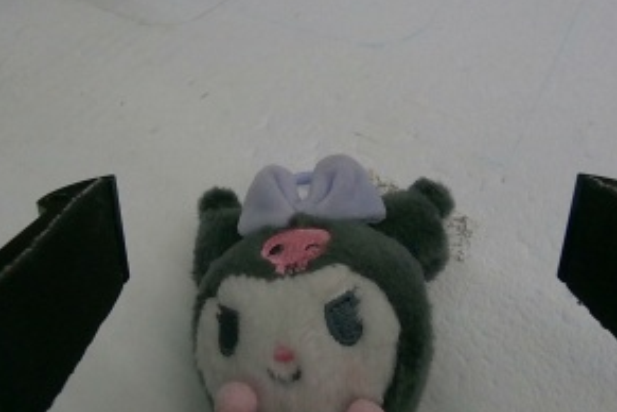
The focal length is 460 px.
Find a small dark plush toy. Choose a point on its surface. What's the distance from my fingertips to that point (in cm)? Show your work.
Where the fingertips would meet: at (328, 200), depth ≈ 11.2 cm
Small dark plush toy: at (316, 264), depth ≈ 11.1 cm
Ahead = object depth - fingertip depth = 11.1 - 11.2 = -0.1 cm
Right of the fingertips ≈ -0.3 cm
Down from the fingertips ≈ 1.5 cm
Distance = √(ahead² + right² + down²) = √((-0.1)² + (-0.3)² + 1.5²) = 1.5 cm
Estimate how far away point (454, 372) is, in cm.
14.3
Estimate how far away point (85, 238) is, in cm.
8.0
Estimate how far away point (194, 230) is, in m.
0.19
